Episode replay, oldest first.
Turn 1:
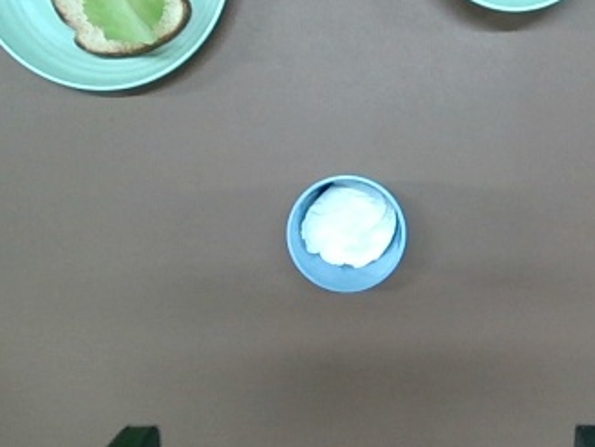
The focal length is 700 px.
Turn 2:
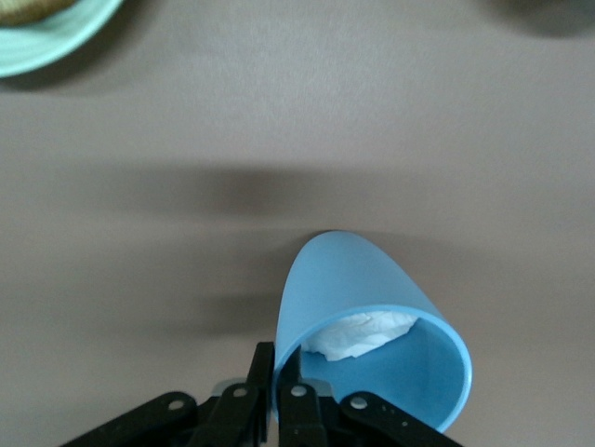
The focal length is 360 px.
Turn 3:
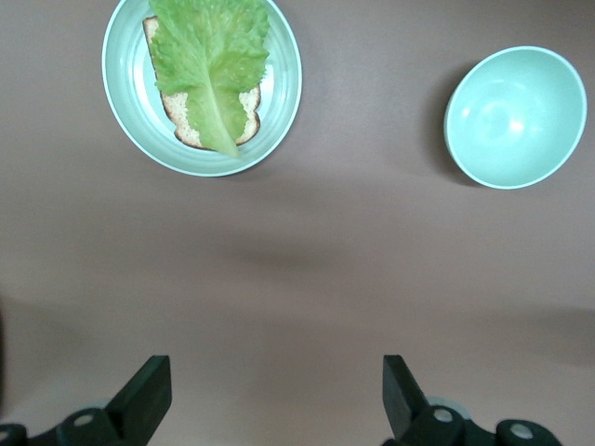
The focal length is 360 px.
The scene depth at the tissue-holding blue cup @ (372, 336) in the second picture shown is 196 mm.
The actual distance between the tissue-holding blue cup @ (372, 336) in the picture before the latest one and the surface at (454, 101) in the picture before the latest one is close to 144 mm.
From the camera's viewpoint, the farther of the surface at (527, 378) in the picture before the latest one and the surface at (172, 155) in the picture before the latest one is the surface at (527, 378) in the picture before the latest one.
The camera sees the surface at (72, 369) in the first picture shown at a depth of 620 mm.
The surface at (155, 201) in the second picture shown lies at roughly 218 mm from the camera.
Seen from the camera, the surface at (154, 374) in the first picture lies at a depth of 611 mm.
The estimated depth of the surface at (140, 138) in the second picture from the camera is 208 mm.
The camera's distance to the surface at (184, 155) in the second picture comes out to 212 mm.
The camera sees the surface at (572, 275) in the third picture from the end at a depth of 551 mm.
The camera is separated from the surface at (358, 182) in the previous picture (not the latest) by 222 mm.
